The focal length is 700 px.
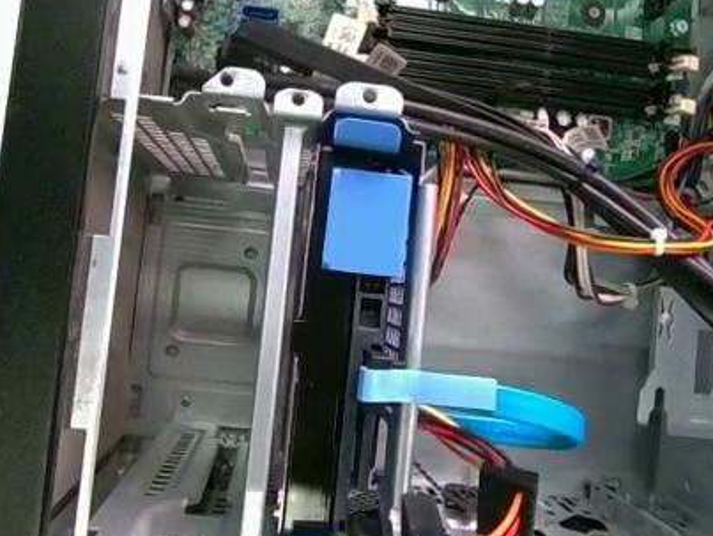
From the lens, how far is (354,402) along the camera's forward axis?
18.0 centimetres

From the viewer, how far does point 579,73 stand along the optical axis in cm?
32.5

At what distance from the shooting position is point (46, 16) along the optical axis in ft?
0.50

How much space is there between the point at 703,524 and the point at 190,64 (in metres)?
0.29

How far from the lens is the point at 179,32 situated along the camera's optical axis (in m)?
0.31

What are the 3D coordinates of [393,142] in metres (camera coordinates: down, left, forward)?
(-0.031, -0.009, 0.174)

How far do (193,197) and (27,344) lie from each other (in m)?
0.18

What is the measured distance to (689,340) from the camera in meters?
0.29

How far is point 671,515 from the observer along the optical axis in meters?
0.32

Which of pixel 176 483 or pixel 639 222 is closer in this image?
pixel 176 483

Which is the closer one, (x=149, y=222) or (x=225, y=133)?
(x=225, y=133)

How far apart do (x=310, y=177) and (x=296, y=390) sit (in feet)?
0.18

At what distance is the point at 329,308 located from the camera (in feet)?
0.59

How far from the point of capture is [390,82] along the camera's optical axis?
0.819 feet

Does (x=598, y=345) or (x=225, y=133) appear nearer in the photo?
(x=225, y=133)

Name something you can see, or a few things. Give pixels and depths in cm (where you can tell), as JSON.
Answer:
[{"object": "drive cage", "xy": [200, 345], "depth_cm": 32.2}, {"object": "disk", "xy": [347, 398], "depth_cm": 18.0}, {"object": "light blue data cable", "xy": [483, 405]}]

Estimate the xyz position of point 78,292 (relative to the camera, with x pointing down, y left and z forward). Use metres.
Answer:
(0.006, 0.062, 0.156)

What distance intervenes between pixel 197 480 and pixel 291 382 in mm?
79
